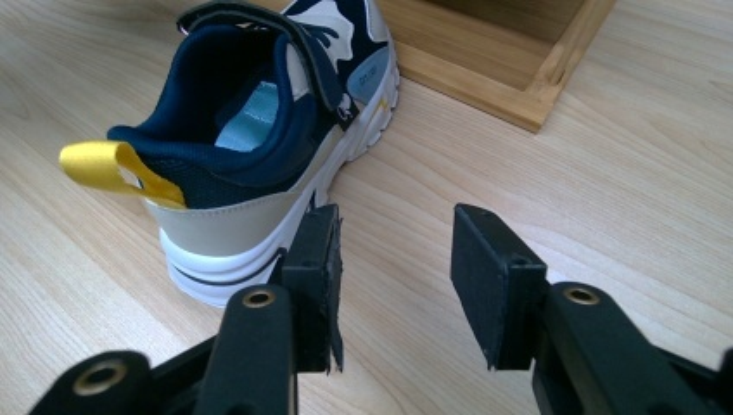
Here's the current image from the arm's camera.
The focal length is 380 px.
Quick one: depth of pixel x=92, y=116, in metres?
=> Somewhere near 0.279 m.
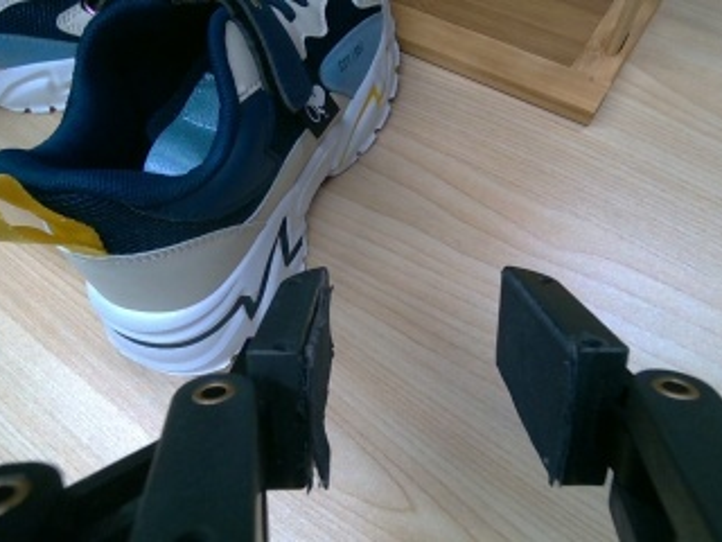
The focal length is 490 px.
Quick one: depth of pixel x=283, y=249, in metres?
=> Somewhere near 0.206 m.
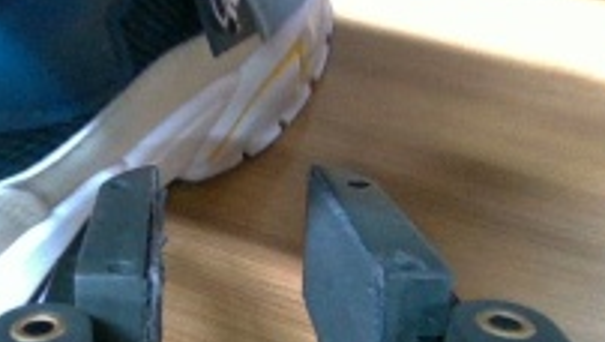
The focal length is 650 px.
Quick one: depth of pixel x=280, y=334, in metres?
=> Somewhere near 0.137 m.
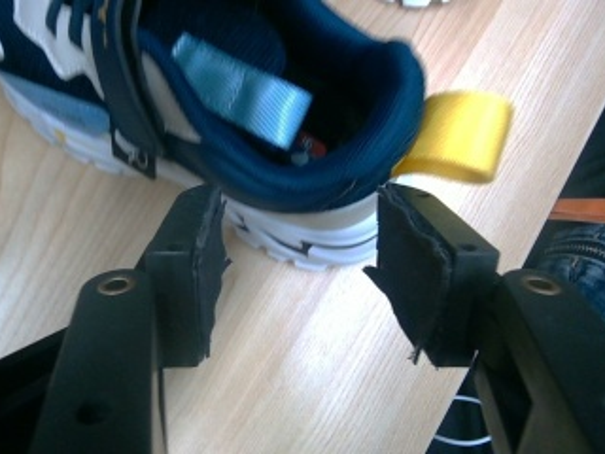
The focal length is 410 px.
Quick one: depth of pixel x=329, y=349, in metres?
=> Somewhere near 0.202 m.
